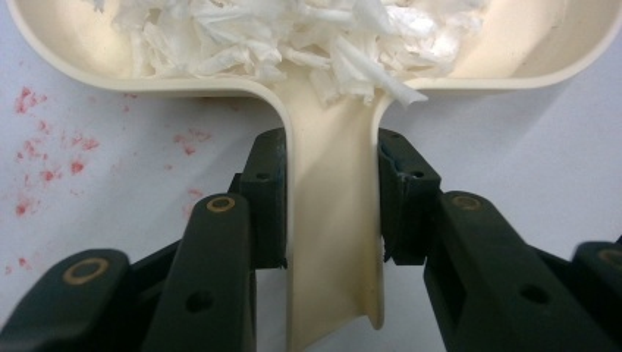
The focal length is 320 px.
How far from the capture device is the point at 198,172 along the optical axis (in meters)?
0.113

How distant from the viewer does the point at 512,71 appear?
0.099 metres

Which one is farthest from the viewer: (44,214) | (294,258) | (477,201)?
(44,214)

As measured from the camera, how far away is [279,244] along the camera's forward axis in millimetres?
73

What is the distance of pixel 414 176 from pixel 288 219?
0.032m

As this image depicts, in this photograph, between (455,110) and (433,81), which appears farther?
(455,110)

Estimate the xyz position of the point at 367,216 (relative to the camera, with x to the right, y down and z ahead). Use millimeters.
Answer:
(16, 12, 90)

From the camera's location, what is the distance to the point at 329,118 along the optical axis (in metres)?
0.092

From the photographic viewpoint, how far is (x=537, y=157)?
0.121 meters

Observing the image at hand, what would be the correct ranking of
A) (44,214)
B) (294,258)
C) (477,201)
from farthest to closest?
(44,214)
(294,258)
(477,201)

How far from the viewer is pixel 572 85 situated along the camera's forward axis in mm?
119

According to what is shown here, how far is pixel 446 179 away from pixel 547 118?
0.045 meters

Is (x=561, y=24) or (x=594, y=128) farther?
(x=594, y=128)

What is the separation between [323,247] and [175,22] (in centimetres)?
7.4

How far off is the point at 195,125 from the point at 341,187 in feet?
0.187

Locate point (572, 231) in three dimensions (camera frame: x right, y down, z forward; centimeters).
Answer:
(10.5, 2.2, 12.5)

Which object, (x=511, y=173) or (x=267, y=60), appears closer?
(x=267, y=60)

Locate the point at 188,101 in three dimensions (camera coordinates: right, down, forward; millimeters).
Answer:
(-42, -26, 111)

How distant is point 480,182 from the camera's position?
0.120 metres

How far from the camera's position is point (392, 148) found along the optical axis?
0.270ft

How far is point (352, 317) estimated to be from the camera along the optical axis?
91mm

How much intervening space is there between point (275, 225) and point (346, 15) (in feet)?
0.182
